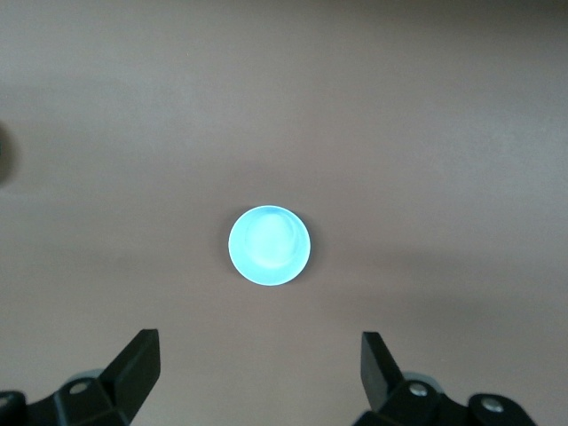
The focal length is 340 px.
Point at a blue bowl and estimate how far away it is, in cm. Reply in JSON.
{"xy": [269, 239], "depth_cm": 54.2}
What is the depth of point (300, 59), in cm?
51.3
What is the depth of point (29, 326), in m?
0.58
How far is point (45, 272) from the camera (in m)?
0.57
